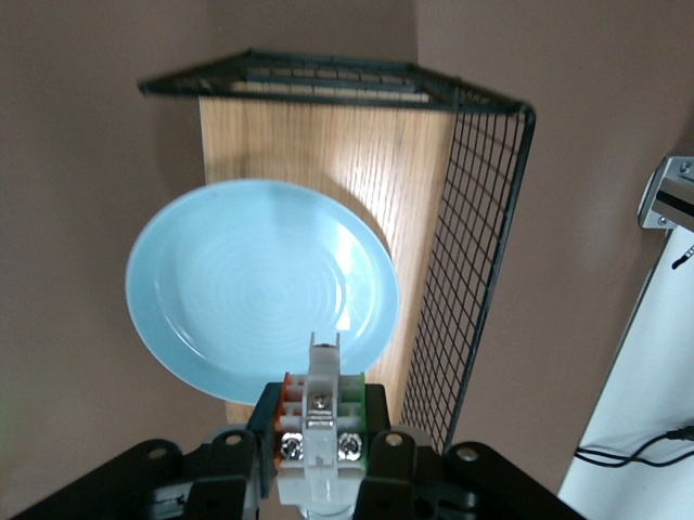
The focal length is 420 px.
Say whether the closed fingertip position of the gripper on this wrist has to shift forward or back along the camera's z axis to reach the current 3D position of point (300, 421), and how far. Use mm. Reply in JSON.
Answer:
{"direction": "back", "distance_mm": 29}

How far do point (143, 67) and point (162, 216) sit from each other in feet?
0.66

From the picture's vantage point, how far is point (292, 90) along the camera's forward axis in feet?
0.82

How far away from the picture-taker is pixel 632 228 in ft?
1.55

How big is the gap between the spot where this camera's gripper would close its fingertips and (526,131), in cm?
14.3

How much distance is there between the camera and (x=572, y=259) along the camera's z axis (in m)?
0.49

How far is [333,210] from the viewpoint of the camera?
0.877 feet

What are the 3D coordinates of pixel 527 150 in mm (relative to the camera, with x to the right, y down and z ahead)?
(74, -48, 174)

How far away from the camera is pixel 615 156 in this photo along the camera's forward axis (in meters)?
0.43

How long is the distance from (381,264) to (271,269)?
0.08m

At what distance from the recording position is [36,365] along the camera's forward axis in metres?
0.52

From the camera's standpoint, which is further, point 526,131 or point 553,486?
point 553,486

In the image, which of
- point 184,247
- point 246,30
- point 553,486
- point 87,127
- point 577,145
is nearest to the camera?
point 184,247

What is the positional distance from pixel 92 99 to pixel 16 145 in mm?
92

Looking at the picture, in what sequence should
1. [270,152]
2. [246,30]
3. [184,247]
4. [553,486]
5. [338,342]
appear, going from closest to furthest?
1. [338,342]
2. [270,152]
3. [184,247]
4. [246,30]
5. [553,486]

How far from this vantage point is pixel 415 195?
0.924ft

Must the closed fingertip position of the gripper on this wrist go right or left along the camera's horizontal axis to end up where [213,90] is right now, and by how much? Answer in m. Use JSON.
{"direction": "left", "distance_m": 0.043}

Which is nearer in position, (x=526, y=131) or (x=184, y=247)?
(x=526, y=131)

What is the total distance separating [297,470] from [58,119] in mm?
411

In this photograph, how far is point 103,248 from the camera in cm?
45.2

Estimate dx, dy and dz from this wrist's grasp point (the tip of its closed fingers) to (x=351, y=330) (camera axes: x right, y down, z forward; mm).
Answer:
(11, -11, 159)

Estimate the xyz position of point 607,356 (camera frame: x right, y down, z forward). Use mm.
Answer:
(348, 125, 563)

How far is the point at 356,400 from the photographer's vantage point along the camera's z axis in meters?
0.14

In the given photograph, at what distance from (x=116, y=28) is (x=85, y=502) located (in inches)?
15.55

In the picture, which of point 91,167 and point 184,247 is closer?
point 184,247

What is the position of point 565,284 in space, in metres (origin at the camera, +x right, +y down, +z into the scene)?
(0.259, 0.024, 0.504)

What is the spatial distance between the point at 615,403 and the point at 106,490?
27.49 inches
